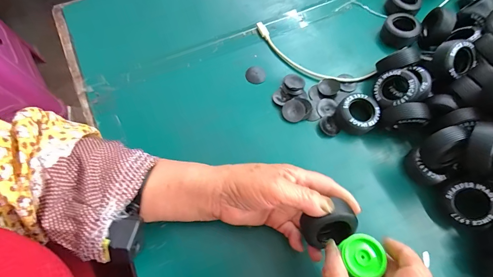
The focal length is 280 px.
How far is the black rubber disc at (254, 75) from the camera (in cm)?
37.5
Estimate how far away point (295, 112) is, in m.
0.350
